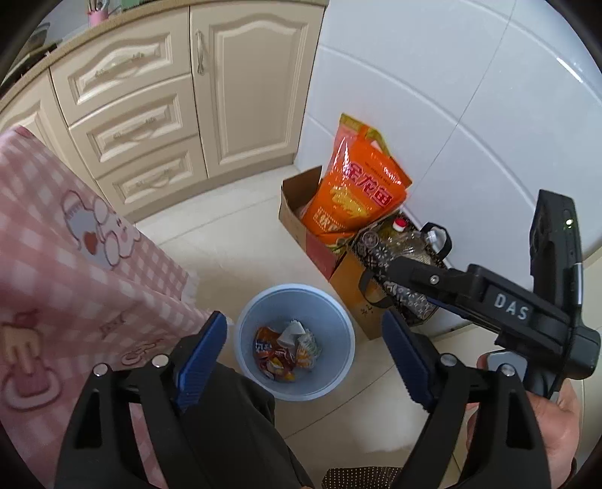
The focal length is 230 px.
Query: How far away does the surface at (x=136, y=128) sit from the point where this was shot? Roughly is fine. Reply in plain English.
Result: It's 48 cm away.
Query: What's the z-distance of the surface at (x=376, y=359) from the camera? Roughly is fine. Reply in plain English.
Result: The surface at (x=376, y=359) sits about 69 cm away.
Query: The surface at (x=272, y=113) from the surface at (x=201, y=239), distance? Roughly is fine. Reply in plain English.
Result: It comes to 54 cm.
